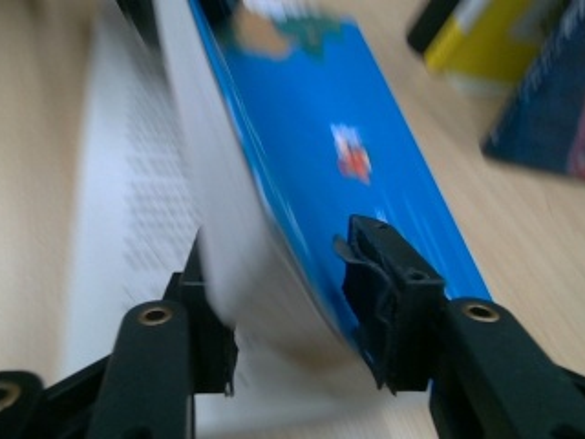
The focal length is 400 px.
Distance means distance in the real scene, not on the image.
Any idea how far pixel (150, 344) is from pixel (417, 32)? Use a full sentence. A straight line from pixel (150, 344) to pixel (417, 32) would be 35.3 centimetres long.
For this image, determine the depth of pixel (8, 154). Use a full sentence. From where the picture was taken, pixel (8, 154) is about 16.8 centimetres away.
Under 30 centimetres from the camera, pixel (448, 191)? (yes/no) Yes.
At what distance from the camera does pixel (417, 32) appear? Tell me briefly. Pixel (417, 32) lies at roughly 34.0 centimetres from the camera.
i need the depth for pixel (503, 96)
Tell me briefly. The z-distance from the camera to pixel (503, 96) is 35.6 centimetres.
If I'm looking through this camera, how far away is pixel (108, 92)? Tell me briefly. Pixel (108, 92) appears at a camera distance of 20.9 centimetres.
